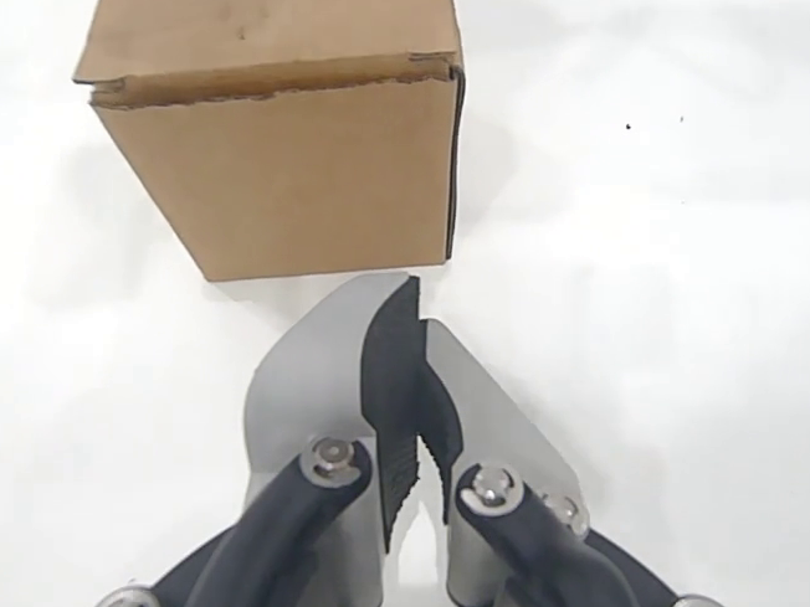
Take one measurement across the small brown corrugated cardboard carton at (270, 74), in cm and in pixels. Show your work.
Physical size ≈ 7.9 cm
Edges: (92, 88), (461, 61)
Size in pixels = √((461 − 92)² + (88 − 61)²) = 370 px
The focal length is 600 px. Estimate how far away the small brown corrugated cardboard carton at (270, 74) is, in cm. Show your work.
Distance = focal length × physical size / size in pixels = 600 × 7.9 / 370 = 12.8 cm
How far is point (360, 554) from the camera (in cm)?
8.5
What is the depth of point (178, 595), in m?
0.075
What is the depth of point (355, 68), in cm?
12.6
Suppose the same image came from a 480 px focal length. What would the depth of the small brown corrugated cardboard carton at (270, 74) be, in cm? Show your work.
Distance = focal length × physical size / size in pixels = 480 × 7.9 / 370 = 10.2 cm
